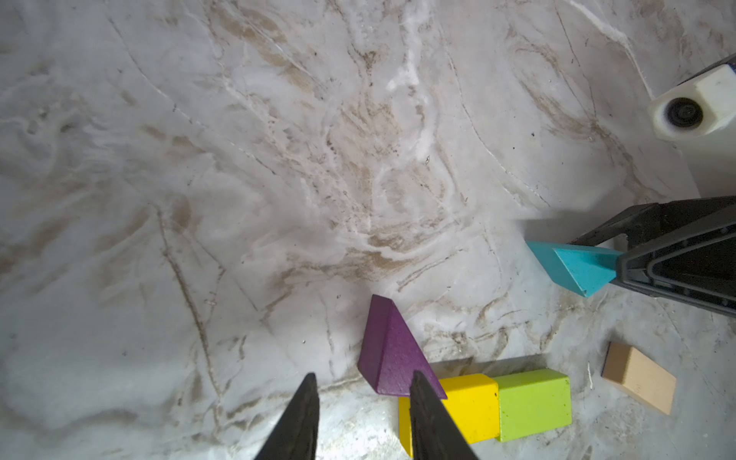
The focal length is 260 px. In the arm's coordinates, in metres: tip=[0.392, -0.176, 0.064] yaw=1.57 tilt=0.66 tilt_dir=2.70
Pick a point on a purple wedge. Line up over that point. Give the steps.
Purple wedge: pixel (391, 349)
Spot straight below the gripper: (335, 345)
Error right in the picture ≈ 0.021 m
Error up in the picture ≈ 0.004 m
Picture right, in the arm's axes = (cos(yaw), sin(yaw)) = (cos(1.57), sin(1.57)) = (0.001, 1.000)
Picture up, in the arm's axes = (-sin(yaw), cos(yaw)) = (-1.000, 0.001)
Move = error right × picture right + error up × picture up = 0.021 × (0.001, 1.000) + 0.004 × (-1.000, 0.001) = (-0.004, 0.021) m
Goal = tip + move = (0.392, -0.176) + (-0.004, 0.021) = (0.388, -0.155) m
Length of the move = √((-0.004)² + 0.021²) = 0.021 m
Lined up already (within 0.02 m)? 0.021 ≥ 0.02, so no
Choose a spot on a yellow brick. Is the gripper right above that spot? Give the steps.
Yellow brick: pixel (472, 407)
Spot straight below the gripper: (335, 345)
Error right in the picture ≈ 0.078 m
Error up in the picture ≈ -0.035 m
Picture right, in the arm's axes = (cos(yaw), sin(yaw)) = (cos(1.57), sin(1.57)) = (0.001, 1.000)
Picture up, in the arm's axes = (-sin(yaw), cos(yaw)) = (-1.000, 0.001)
Move = error right × picture right + error up × picture up = 0.078 × (0.001, 1.000) + (-0.035) × (-1.000, 0.001) = (0.035, 0.078) m
Goal = tip + move = (0.392, -0.176) + (0.035, 0.078) = (0.427, -0.098) m
Length of the move = √(0.035² + 0.078²) = 0.085 m
Lined up (within 0.02 m)? 0.085 ≥ 0.02, so no
